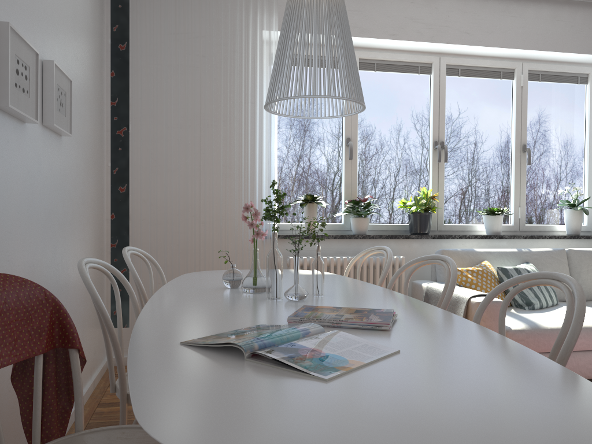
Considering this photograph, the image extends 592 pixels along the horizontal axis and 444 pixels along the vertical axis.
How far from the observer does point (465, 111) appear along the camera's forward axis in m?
4.37

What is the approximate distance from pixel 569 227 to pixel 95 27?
3.98 metres

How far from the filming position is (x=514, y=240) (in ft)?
13.8

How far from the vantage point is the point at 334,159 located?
4167 millimetres

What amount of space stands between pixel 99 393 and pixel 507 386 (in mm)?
2768

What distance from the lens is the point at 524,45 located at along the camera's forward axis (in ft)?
13.7

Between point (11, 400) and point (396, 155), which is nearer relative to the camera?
point (11, 400)

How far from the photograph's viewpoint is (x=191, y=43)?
361 cm

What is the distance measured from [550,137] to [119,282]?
3790mm

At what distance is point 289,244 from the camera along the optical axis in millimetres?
3859

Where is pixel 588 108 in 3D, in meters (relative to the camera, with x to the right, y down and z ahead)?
(2.60, -1.08, 4.54)

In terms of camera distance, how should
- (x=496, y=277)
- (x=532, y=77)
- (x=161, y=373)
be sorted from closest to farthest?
1. (x=161, y=373)
2. (x=496, y=277)
3. (x=532, y=77)

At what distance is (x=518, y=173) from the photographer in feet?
14.5

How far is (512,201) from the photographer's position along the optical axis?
4.44 meters

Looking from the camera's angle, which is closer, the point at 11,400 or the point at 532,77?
the point at 11,400

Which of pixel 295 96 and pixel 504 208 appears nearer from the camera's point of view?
pixel 295 96

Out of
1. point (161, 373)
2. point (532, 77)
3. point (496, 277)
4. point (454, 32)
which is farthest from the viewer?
point (532, 77)

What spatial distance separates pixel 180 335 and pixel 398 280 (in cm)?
276

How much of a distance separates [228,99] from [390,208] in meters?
1.59

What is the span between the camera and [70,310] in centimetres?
264

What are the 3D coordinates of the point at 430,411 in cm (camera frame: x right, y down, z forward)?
(20, 26, 75)

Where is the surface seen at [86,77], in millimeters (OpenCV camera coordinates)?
(-1216, -889, 2974)

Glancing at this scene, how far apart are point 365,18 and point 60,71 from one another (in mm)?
2459
